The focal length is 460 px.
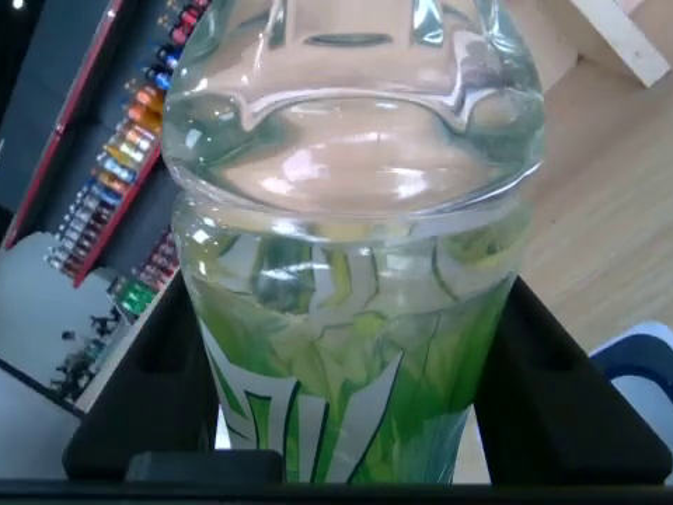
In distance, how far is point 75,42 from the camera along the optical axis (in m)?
1.623

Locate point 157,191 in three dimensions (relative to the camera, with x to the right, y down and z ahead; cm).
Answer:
(-80.9, -27.4, 203.0)

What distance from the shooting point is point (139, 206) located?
6.790ft

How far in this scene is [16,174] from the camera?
1.924 meters

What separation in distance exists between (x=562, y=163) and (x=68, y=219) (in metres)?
2.152

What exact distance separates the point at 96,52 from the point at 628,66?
5.708ft

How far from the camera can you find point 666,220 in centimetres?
29.8

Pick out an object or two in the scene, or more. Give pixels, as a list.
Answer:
- bottle (349,281)

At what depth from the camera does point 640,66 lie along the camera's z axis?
0.355 m

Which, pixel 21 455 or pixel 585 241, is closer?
pixel 585 241

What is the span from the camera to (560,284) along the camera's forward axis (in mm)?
338

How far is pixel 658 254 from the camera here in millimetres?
291

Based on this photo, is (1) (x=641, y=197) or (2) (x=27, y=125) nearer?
(1) (x=641, y=197)

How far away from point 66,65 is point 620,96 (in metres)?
1.879

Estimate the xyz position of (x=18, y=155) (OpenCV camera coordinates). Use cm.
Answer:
(-135.8, -41.7, 187.4)

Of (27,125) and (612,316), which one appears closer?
(612,316)

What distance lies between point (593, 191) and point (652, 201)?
0.048 metres

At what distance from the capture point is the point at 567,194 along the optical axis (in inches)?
14.81
